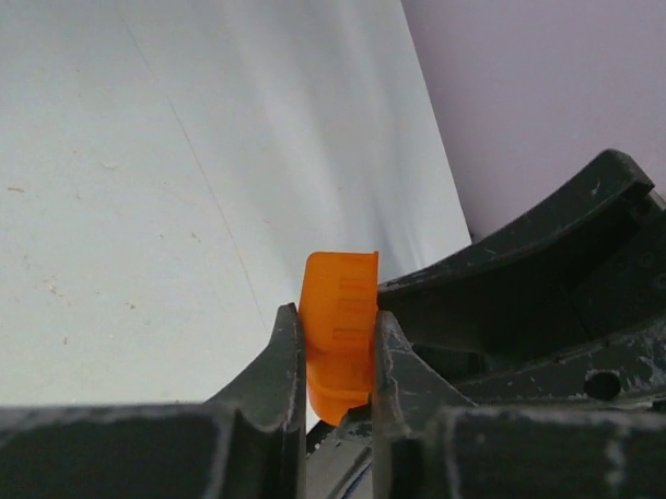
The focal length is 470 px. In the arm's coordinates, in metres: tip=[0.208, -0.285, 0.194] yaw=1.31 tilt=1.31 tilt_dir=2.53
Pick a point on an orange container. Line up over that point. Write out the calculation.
Orange container: pixel (338, 309)
Where the gripper would land: (83, 352)
Error right in the picture ≈ -0.014 m, after correcting for the viewing angle (in raw pixels, the point is right of the landing spot)
Error up in the picture ≈ 0.002 m
Picture right, in the arm's axes = (cos(yaw), sin(yaw)) = (cos(1.31), sin(1.31)) = (0.258, 0.966)
Picture up, in the arm's axes = (-sin(yaw), cos(yaw)) = (-0.966, 0.258)
Move = error right × picture right + error up × picture up = -0.014 × (0.258, 0.966) + 0.002 × (-0.966, 0.258) = (-0.006, -0.013) m
Goal = tip + move = (0.208, -0.285) + (-0.006, -0.013) = (0.202, -0.298) m
Length of the move = √((-0.006)² + (-0.013)²) = 0.014 m
Already lined up (within 0.02 m)? 0.014 < 0.02, so yes
